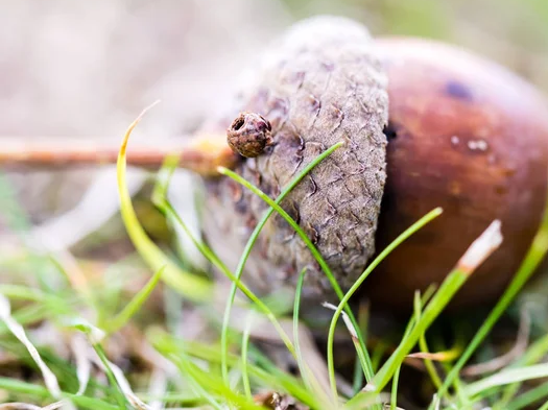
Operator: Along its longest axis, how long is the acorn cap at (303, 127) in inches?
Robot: 0.6 inches
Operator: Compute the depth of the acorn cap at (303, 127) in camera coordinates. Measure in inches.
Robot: 2.1 inches
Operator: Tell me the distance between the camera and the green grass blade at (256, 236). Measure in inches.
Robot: 1.9 inches
